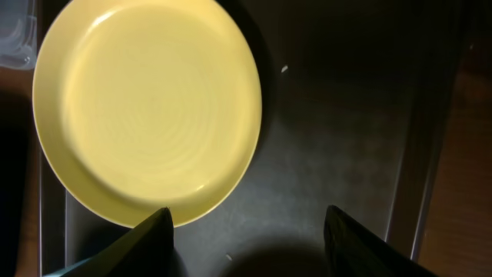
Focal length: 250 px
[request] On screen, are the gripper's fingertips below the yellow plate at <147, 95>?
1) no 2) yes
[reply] 2
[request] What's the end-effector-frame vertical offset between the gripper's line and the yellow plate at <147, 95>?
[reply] up by 1.9 cm
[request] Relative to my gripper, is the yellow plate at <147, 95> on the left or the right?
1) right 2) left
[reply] 2
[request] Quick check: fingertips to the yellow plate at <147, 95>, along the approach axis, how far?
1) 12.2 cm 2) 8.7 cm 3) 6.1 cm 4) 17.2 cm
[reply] 1
